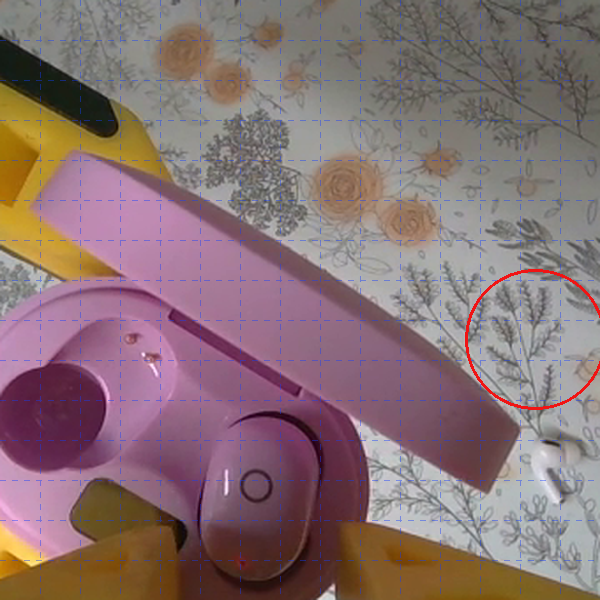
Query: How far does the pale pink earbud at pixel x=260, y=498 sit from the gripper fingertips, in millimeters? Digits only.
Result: 12
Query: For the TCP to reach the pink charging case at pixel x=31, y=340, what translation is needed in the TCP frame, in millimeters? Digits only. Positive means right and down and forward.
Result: [-30, -28, 11]
